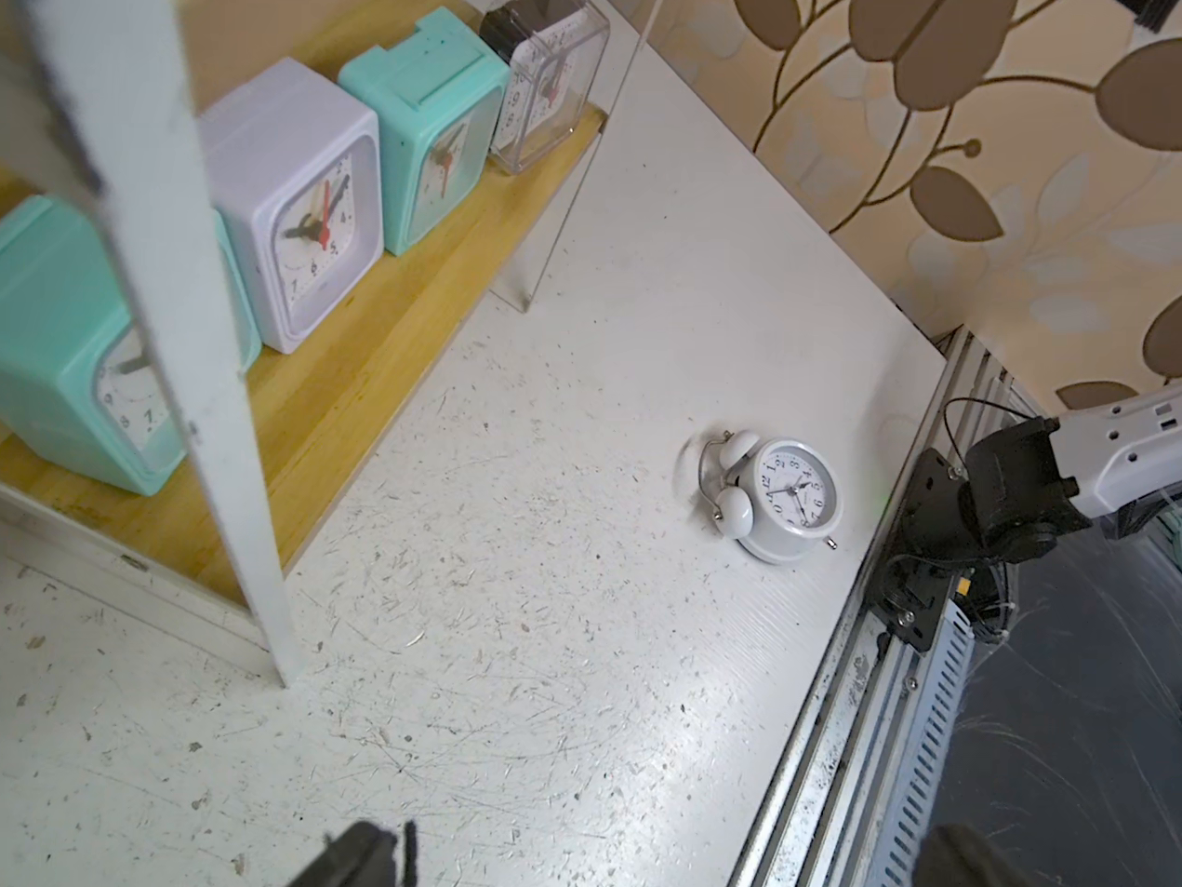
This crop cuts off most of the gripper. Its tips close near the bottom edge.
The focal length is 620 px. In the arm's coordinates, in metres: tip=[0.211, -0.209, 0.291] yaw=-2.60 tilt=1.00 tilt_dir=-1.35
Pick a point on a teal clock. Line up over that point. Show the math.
Teal clock: at (29, 326)
Going straight down, the gripper lands at: (426, 841)
Gap right in the image ≈ -0.125 m
Gap up in the image ≈ 0.096 m
Image right, in the arm's axes = (cos(yaw), sin(yaw)) = (cos(-2.60), sin(-2.60)) = (-0.857, -0.516)
Image up, in the arm's axes = (-sin(yaw), cos(yaw)) = (0.516, -0.857)
Move = gap right * image right + gap up * image up = -0.125 * (-0.857, -0.516) + 0.096 * (0.516, -0.857) = (0.157, -0.018) m
Target = tip + move = (0.211, -0.209) + (0.157, -0.018) = (0.368, -0.227) m
Distance to move = sqrt(0.157^2 + (-0.018)^2) = 0.158 m
Lined up to begin with (within 0.02 m)? 0.158 >= 0.02, so no
